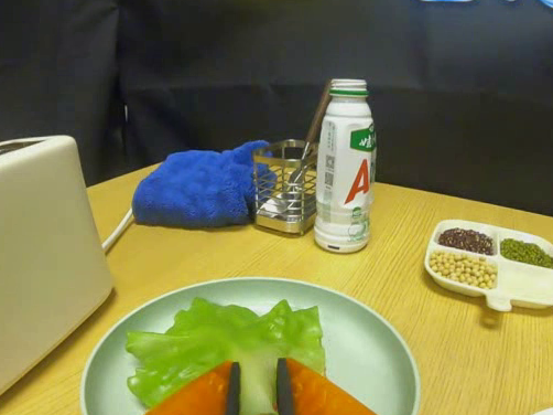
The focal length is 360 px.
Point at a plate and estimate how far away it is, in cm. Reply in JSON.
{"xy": [367, 341], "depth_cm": 24.1}
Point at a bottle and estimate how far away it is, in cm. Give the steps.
Location: (345, 170)
Edge pixels: (316, 165), (373, 167)
Size in the image = √((373 - 316)² + (167 - 165)²) = 57 px
Actual size ≈ 5.8 cm
Depth = focal length × actual size / size in the image = 360 × 5.8 / 57 = 36.6 cm
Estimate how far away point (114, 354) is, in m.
0.221
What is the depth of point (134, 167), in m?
1.049
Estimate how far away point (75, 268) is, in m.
0.259
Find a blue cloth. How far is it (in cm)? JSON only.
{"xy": [196, 189], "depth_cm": 44.8}
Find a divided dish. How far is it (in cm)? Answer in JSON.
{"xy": [516, 280], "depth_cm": 27.9}
